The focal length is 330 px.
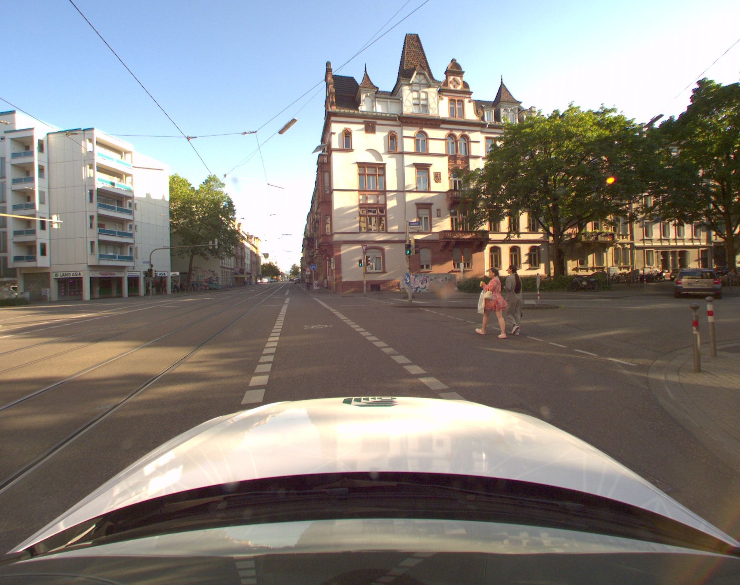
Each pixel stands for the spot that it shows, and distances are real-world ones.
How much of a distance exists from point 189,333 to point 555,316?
1184 cm

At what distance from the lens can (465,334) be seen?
8324mm

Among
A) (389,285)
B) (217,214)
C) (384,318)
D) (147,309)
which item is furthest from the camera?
(217,214)

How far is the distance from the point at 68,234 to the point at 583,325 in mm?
46649

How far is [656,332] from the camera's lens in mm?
8373

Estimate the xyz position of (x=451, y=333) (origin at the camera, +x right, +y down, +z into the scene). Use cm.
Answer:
(207, 103, 855)

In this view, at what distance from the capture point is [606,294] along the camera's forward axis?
20.7m

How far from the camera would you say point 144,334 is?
985cm

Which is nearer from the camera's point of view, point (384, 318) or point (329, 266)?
point (384, 318)

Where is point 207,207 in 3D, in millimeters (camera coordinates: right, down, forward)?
(-26444, -13641, 52241)

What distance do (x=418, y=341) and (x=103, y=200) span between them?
147 ft

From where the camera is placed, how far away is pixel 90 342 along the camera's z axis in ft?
29.1

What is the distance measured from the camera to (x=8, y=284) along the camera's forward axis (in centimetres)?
3633

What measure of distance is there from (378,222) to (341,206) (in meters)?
3.93

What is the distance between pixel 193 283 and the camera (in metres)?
60.1

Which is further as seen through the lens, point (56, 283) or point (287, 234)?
point (287, 234)

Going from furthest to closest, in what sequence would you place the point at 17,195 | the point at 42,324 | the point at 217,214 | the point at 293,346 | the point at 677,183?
the point at 217,214 → the point at 17,195 → the point at 677,183 → the point at 42,324 → the point at 293,346

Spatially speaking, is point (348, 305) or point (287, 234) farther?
point (287, 234)

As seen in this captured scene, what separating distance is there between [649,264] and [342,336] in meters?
46.1

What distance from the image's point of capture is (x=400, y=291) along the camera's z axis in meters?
28.5

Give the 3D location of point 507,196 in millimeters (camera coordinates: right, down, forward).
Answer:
(9457, -6556, 22457)

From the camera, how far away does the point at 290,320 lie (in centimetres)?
1155

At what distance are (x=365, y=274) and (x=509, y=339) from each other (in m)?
24.1
